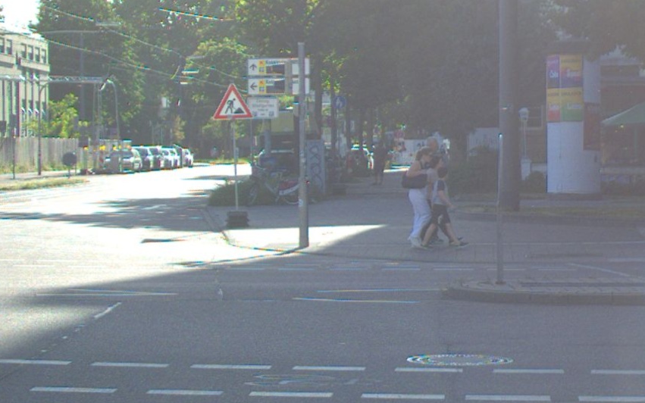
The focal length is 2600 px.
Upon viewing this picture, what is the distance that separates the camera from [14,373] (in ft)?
58.0

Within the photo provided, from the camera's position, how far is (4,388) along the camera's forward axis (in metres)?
16.6

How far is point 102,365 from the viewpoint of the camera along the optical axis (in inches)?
728

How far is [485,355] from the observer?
19.4 m

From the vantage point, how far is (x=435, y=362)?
61.5 feet

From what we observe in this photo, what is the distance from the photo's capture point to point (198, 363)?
18529 mm

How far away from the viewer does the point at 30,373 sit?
17.7 m

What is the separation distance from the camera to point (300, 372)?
1809 centimetres

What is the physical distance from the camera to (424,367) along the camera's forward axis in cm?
1852

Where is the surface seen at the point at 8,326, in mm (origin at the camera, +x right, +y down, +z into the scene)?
(-2581, 1021, 21595)
